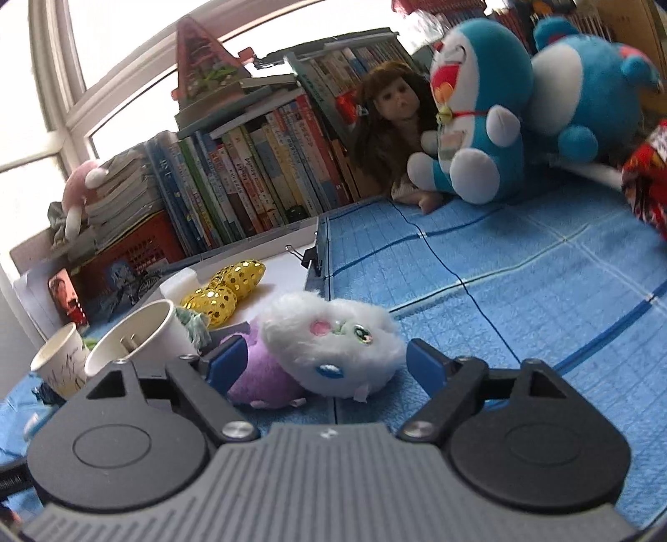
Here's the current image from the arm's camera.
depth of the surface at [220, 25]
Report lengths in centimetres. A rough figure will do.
58 centimetres
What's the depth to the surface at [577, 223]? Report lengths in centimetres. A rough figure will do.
22 centimetres
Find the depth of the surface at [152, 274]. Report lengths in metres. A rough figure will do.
0.59 metres
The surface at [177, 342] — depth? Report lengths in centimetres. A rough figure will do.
16 centimetres
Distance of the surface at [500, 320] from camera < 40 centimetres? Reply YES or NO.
YES
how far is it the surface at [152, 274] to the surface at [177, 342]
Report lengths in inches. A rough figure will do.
21 inches
